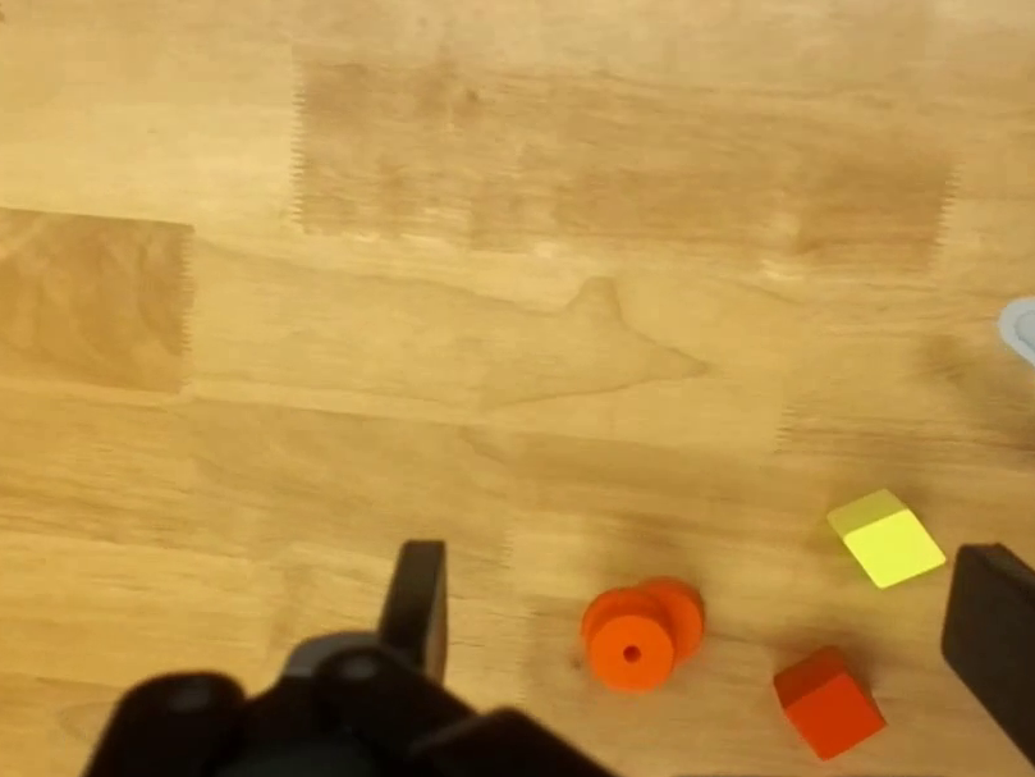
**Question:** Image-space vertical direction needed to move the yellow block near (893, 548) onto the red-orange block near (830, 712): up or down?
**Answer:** Down

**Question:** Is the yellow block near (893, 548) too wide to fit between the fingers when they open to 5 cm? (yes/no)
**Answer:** No

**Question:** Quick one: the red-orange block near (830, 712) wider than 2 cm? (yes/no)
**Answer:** Yes

